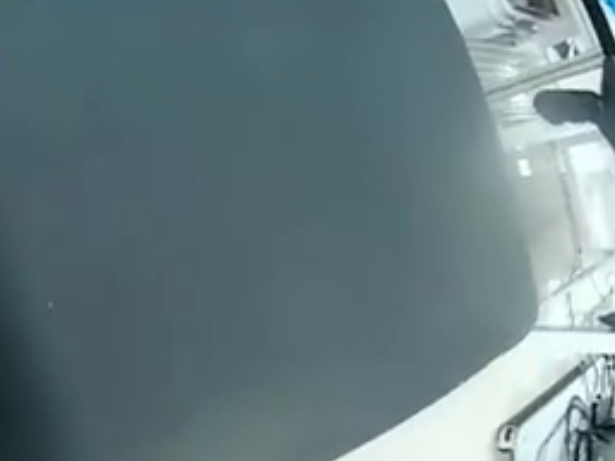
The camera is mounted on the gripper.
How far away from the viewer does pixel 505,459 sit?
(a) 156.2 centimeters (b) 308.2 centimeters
(a) 156.2 centimeters
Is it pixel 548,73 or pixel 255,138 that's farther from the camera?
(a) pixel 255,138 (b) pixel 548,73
(b) pixel 548,73
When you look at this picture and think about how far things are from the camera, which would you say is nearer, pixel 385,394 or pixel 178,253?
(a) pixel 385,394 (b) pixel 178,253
(b) pixel 178,253
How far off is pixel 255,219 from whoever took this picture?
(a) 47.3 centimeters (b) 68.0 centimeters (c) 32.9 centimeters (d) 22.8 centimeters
(c) 32.9 centimeters
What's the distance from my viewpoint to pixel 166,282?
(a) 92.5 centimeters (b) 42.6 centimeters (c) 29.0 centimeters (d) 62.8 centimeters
(c) 29.0 centimeters
